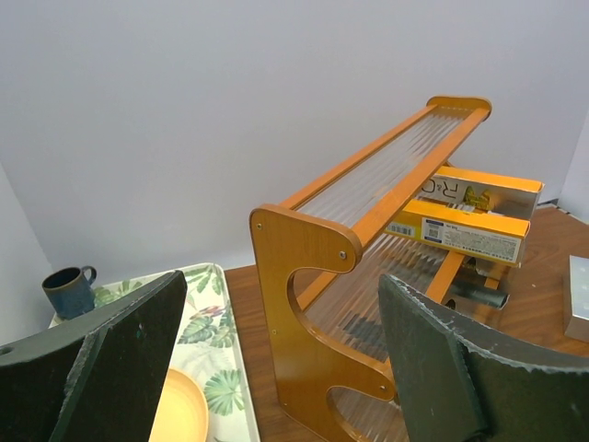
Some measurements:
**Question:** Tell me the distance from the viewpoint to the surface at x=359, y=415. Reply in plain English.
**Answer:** The camera is 45.6 centimeters from the surface at x=359, y=415.

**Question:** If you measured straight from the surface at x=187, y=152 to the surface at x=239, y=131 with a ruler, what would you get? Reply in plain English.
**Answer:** Close to 10.3 centimeters.

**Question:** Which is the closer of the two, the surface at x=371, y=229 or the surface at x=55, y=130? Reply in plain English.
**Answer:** The surface at x=371, y=229 is closer to the camera.

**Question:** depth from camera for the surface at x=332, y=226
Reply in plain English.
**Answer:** It's about 27.4 centimeters away.

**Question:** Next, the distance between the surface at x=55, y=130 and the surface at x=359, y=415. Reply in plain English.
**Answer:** About 64.1 centimeters.

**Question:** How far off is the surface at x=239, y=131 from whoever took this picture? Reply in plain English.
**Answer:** That's 65.9 centimeters.

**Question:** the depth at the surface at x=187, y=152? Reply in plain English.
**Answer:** I'd say 65.5 centimeters.

